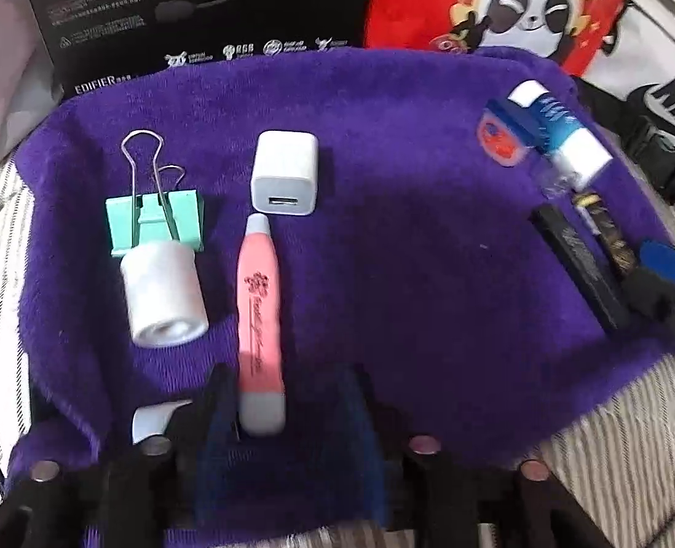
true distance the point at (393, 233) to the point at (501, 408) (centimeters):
9.0
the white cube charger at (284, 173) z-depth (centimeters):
14.6
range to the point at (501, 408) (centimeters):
13.8
